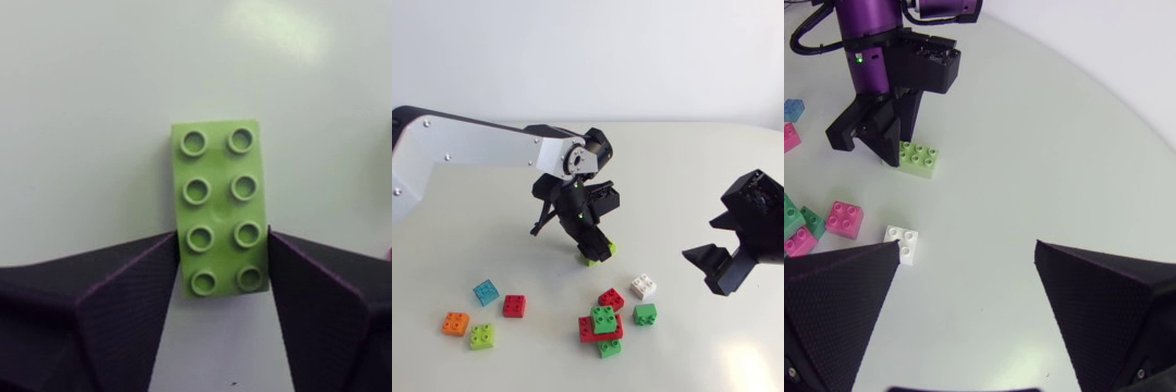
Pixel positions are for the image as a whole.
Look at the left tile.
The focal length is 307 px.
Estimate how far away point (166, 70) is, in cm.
12.4
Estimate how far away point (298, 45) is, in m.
0.13
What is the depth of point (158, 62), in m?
0.12
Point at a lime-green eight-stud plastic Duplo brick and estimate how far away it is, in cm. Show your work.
Location: (222, 194)
Edges: (214, 121), (226, 295)
Size in pixels = √((226 − 214)² + (295 − 121)²) = 174 px
Real size ≈ 6.1 cm
Distance = focal length × real size / size in pixels = 307 × 6.1 / 174 = 10.8 cm
